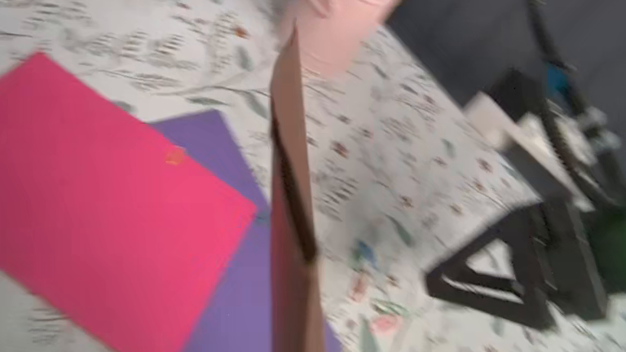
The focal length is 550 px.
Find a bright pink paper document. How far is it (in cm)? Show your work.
Position in the image: (107, 221)
Endpoints: (17, 280), (134, 118)
Size in pixels = √((134 − 17)² + (280 − 118)²) = 200 px
Real size ≈ 14.3 cm
Distance = focal length × real size ÷ size in pixels = 550 × 14.3 ÷ 200 = 39.3 cm
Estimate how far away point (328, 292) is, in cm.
42.8
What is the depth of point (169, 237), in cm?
39.4
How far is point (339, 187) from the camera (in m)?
0.50
